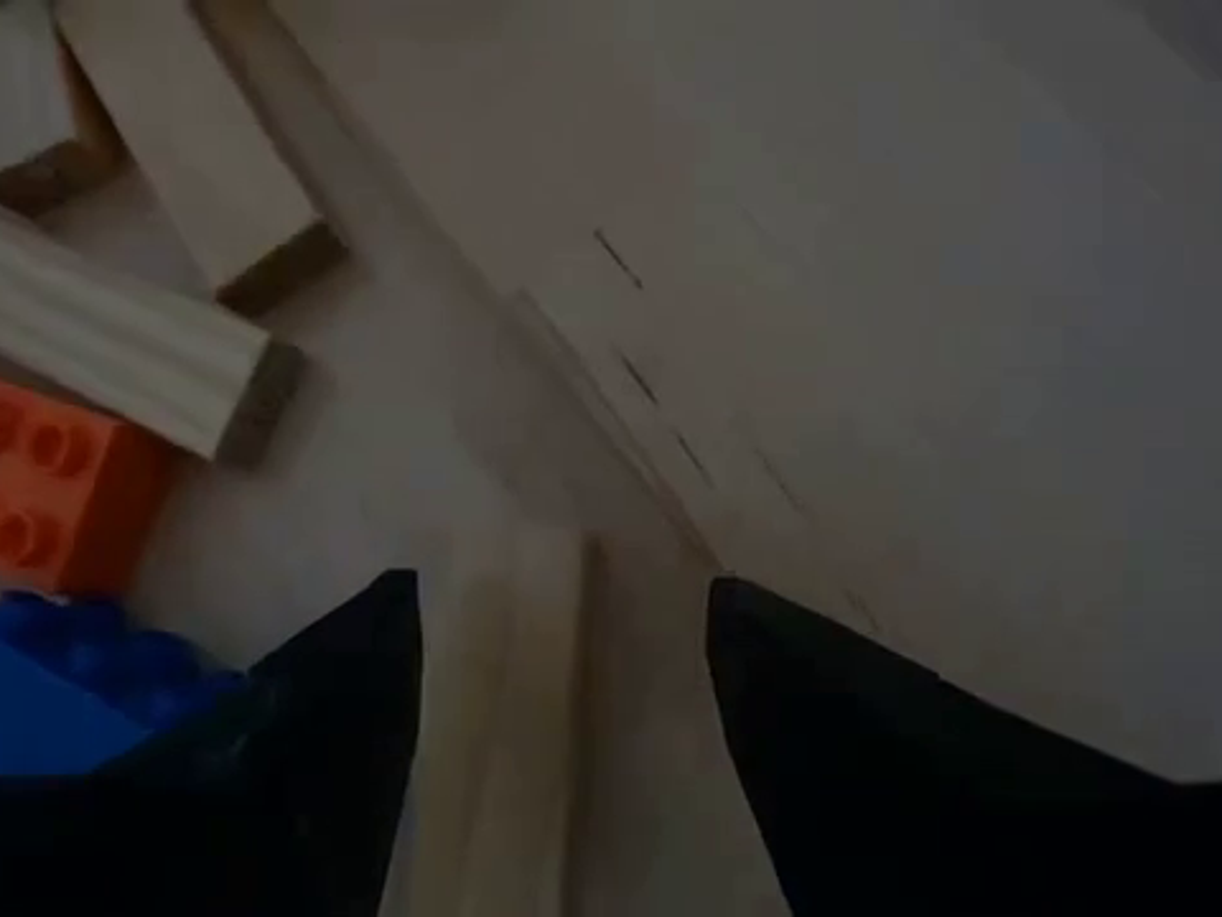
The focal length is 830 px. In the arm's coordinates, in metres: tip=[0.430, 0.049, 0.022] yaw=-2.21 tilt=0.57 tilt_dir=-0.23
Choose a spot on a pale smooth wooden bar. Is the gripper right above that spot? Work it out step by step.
Pale smooth wooden bar: pixel (502, 714)
Where the gripper would land: (604, 601)
Offset right in the image ≈ -0.017 m
Offset up in the image ≈ -0.019 m
Image right, in the arm's axes = (cos(yaw), sin(yaw)) = (cos(-2.21), sin(-2.21)) = (-0.597, -0.803)
Image up, in the arm's axes = (-sin(yaw), cos(yaw)) = (0.803, -0.597)
Move = offset right × image right + offset up × image up = -0.017 × (-0.597, -0.803) + (-0.019) × (0.803, -0.597) = (-0.005, 0.025) m
New position = tip + move = (0.430, 0.049) + (-0.005, 0.025) = (0.425, 0.074) m
Distance to move = √((-0.005)² + 0.025²) = 0.025 m
Lined up (within 0.02 m)? 0.025 ≥ 0.02, so no
